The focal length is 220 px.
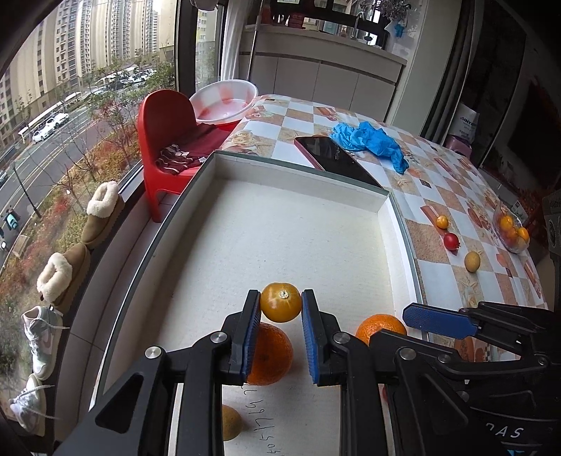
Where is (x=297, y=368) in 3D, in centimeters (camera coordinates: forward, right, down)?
(12.5, 1.2, 9.5)

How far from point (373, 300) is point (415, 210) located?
182 millimetres

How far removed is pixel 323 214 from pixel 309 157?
12.1 centimetres

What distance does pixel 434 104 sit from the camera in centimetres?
110.2

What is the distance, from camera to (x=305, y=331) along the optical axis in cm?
9.5

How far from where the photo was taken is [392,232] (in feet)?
0.682

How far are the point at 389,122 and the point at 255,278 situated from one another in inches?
65.67

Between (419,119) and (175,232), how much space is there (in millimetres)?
1731

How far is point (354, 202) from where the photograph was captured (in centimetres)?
24.7

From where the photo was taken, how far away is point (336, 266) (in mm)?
190

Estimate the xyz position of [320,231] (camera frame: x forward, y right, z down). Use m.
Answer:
(0.215, 0.040, 0.004)

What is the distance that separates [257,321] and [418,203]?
308 mm

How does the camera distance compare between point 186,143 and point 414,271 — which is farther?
point 186,143

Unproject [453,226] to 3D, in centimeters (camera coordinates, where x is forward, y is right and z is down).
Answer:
(27.1, 27.9, -0.8)

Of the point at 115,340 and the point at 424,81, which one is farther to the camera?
the point at 424,81

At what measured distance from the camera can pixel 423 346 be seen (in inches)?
3.11

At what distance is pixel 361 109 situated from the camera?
4.560 ft

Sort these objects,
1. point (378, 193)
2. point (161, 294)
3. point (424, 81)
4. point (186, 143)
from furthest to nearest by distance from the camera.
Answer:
point (424, 81) > point (186, 143) > point (378, 193) > point (161, 294)

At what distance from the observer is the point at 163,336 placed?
0.124 metres

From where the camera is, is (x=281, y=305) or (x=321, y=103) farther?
(x=321, y=103)

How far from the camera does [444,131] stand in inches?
47.38

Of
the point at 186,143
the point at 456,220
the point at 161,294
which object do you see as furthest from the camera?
the point at 186,143

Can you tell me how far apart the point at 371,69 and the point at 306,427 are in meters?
1.740
